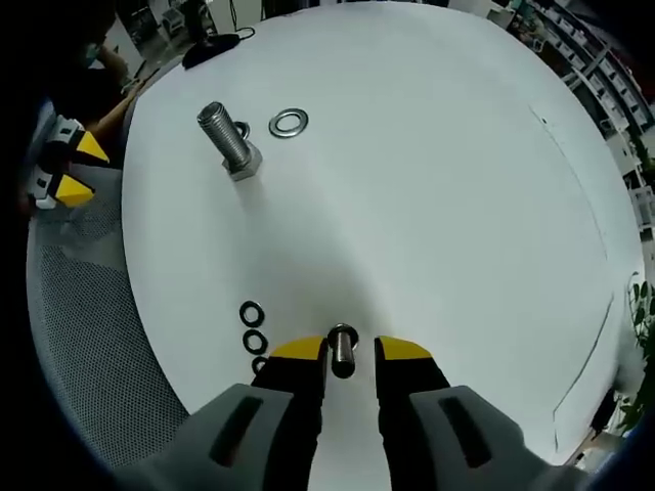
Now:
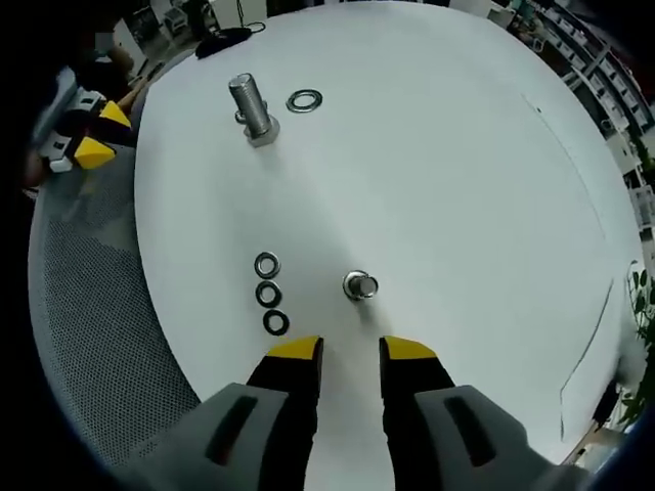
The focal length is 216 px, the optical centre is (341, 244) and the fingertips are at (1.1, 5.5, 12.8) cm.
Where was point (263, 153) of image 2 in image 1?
[244, 187]
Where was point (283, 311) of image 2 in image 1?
[262, 332]
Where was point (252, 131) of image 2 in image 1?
[231, 163]
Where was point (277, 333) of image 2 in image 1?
[256, 352]
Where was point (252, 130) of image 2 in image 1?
[231, 162]
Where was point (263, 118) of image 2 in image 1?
[241, 149]
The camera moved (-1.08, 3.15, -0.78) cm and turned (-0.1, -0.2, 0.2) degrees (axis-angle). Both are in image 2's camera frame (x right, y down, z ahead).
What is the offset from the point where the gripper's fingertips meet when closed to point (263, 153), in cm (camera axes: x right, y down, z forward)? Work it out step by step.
In image 1: (244, 187)
Lens distortion: too large to triangulate
Depth by eye ≈ 16.7 cm
Right of the camera ≈ -6.8 cm
Down from the camera ≈ -7.9 cm
From the fingertips = (right, down, depth) - fingertips = (-6.8, -7.9, 16.7) - (1.1, 5.5, 12.8) = (-7.9, -13.4, 3.9) cm
Would the fingertips close on that exact spot? no
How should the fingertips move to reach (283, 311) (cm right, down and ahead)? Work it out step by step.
In image 1: (262, 332)
Lens distortion: too large to triangulate
Depth by eye ≈ 14.2 cm
Right of the camera ≈ -4.1 cm
Down from the camera ≈ 4.7 cm
From the fingertips = (right, down, depth) - fingertips = (-4.1, 4.7, 14.2) - (1.1, 5.5, 12.8) = (-5.2, -0.8, 1.4) cm
Would the fingertips close on that exact spot? no
